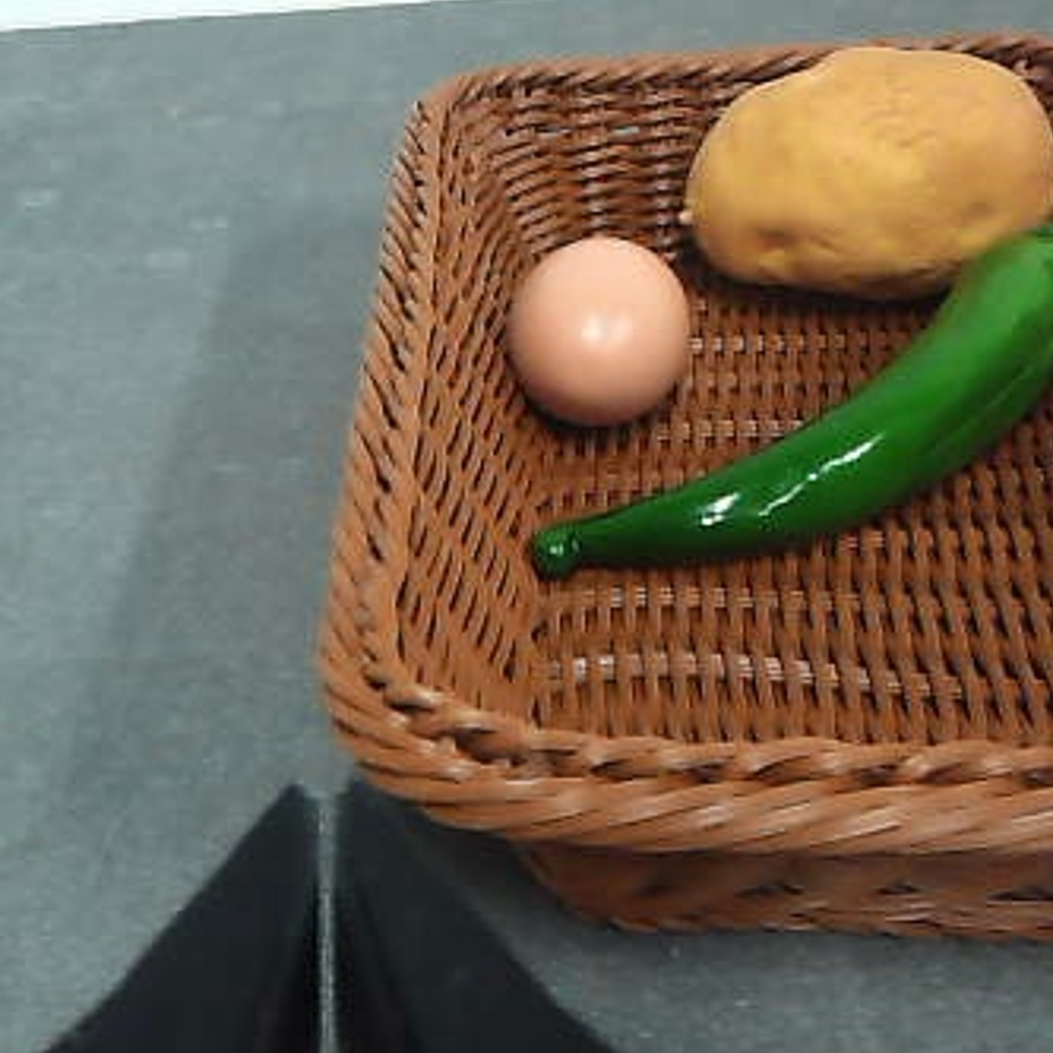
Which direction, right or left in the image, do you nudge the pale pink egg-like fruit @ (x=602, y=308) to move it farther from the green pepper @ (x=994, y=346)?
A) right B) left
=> B
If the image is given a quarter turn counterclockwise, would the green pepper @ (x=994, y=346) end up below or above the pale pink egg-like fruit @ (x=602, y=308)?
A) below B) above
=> B
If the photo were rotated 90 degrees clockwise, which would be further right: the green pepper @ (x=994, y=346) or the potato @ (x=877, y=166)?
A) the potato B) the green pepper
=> A
